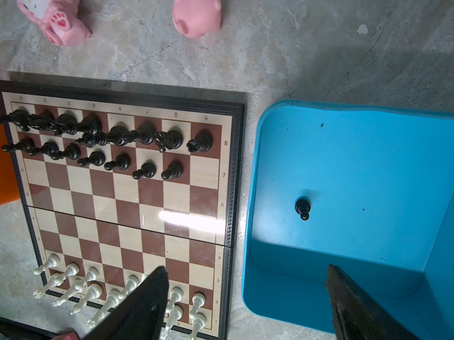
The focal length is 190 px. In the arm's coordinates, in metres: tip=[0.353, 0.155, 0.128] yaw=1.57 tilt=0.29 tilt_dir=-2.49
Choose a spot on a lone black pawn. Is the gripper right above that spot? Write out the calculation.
Lone black pawn: at (302, 208)
Where the gripper would land: (263, 190)
Gap right in the image ≈ 0.040 m
Gap up in the image ≈ -0.011 m
Image right, in the arm's axes = (cos(yaw), sin(yaw)) = (cos(1.57), sin(1.57)) = (0.001, 1.000)
Image up, in the arm's axes = (-sin(yaw), cos(yaw)) = (-1.000, 0.001)
Move = gap right * image right + gap up * image up = 0.040 * (0.001, 1.000) + (-0.011) * (-1.000, 0.001) = (0.011, 0.040) m
Target = tip + move = (0.353, 0.155) + (0.011, 0.040) = (0.364, 0.195) m
Length of the move = sqrt(0.011^2 + 0.040^2) = 0.041 m
Lined up (within 0.02 m)? 0.041 >= 0.02, so no
